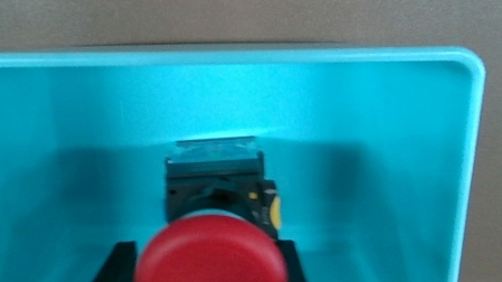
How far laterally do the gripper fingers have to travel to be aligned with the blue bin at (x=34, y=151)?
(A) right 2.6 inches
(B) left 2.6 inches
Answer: B
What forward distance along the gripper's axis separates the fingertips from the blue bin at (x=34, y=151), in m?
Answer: 0.006 meters
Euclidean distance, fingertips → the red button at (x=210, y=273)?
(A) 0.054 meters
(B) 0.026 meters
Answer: A
